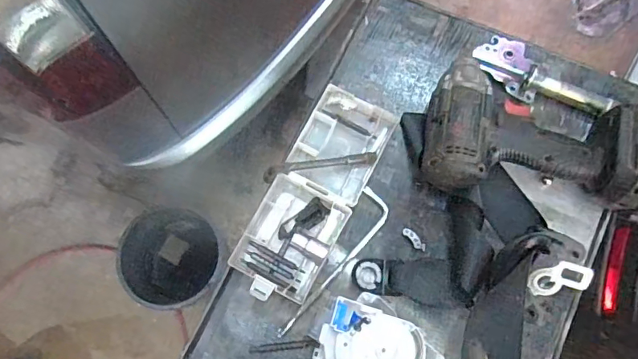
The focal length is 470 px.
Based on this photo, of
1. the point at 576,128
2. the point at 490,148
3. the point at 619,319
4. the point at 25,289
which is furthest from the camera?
the point at 25,289

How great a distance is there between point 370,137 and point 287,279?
6.97 inches

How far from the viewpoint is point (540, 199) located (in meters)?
0.498

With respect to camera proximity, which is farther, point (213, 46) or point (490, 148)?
point (213, 46)

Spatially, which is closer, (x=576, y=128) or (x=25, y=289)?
(x=576, y=128)

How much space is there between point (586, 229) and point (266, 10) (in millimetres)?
1178

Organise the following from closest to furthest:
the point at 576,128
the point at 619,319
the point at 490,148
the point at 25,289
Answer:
the point at 490,148 < the point at 576,128 < the point at 619,319 < the point at 25,289

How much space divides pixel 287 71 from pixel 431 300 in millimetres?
828

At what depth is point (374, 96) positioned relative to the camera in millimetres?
537

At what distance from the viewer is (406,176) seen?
0.512 m

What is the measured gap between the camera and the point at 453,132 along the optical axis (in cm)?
45.5

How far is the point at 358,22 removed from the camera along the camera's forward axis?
575 millimetres

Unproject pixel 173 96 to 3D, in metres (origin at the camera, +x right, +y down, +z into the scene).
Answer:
(-0.417, -0.236, 1.360)

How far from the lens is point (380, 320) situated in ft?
1.367

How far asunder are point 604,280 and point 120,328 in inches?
48.63

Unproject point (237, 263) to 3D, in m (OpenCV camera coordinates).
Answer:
(-0.082, 0.084, 0.472)

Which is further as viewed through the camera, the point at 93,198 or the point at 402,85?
the point at 93,198

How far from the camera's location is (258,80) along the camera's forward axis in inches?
43.97

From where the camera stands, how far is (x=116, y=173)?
57.30 inches

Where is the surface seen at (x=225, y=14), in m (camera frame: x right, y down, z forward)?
(-0.265, -0.465, 1.358)

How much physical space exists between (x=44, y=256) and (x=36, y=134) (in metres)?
0.394

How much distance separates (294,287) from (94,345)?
3.658 ft

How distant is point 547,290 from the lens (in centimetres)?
44.3
